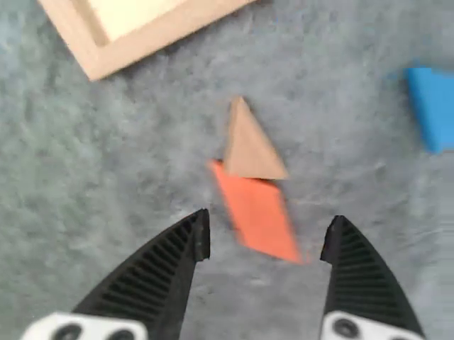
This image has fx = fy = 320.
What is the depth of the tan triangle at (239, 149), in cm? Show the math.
Physical span ≈ 2.3 cm
Edges: (223, 159), (266, 134)
Span in the image = √((266 - 223)² + (159 - 134)²) = 50 px
Depth = focal length · physical span / span in the image = 320 · 2.3 / 50 = 14.7 cm
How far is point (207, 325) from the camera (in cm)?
20.4
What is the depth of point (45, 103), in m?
0.138
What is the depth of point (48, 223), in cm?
16.1
